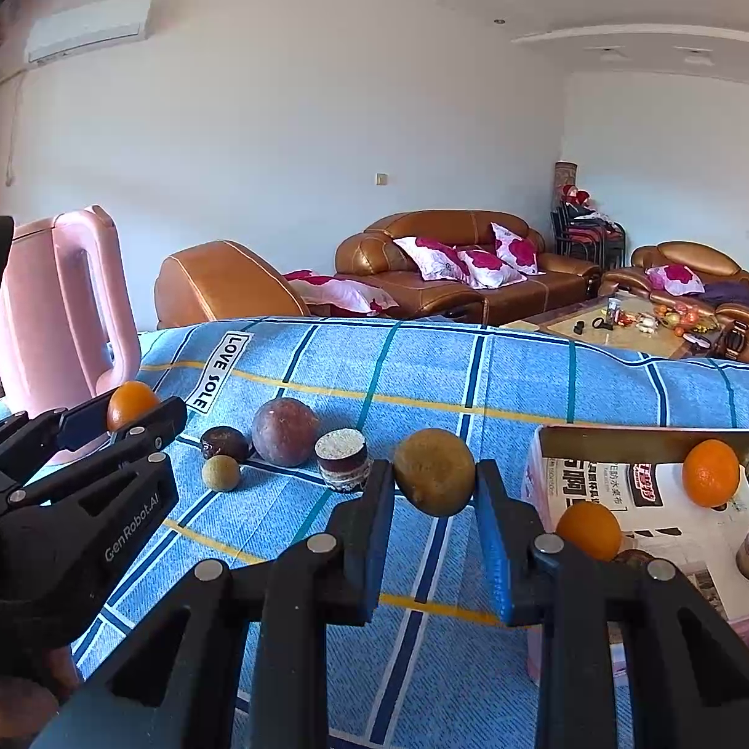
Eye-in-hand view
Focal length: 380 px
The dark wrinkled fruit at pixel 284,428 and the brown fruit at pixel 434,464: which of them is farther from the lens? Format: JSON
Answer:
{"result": "dark wrinkled fruit"}
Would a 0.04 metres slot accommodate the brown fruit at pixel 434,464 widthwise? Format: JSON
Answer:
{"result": true}
